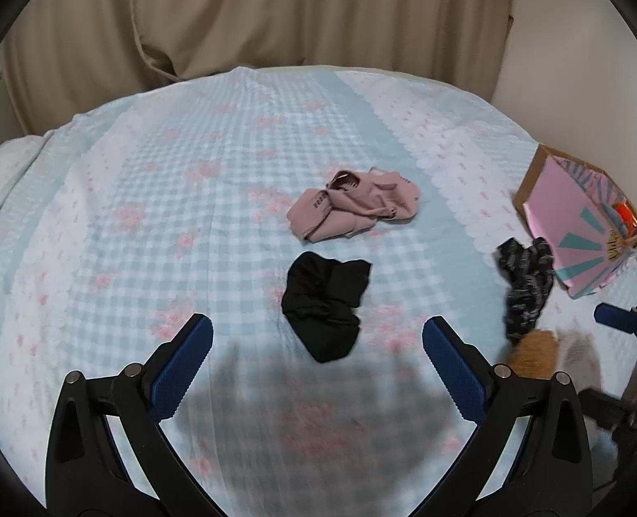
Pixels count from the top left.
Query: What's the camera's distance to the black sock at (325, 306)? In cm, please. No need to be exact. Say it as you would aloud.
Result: Fifteen centimetres.
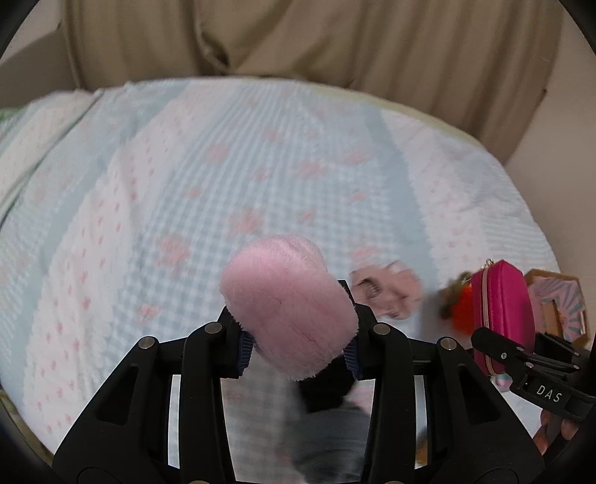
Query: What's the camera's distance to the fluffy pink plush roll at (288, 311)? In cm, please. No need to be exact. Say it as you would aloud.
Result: Seven centimetres.
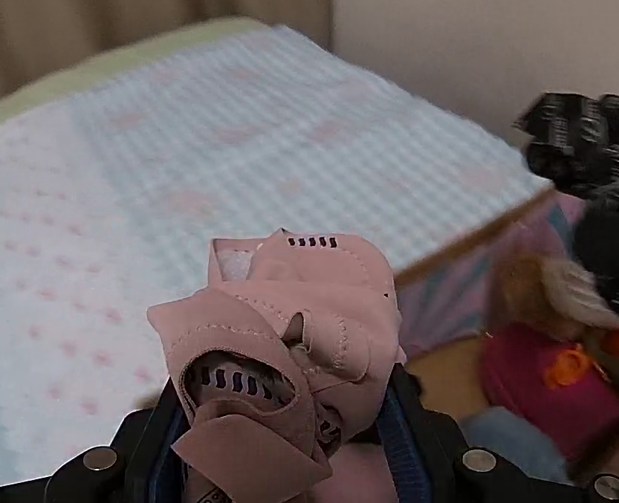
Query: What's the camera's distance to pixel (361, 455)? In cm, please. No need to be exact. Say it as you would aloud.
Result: Twenty-three centimetres.
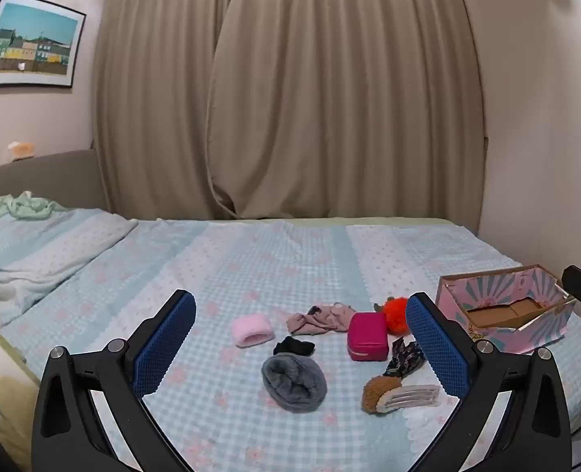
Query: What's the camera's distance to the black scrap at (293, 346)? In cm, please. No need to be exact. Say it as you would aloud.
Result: Forty centimetres.
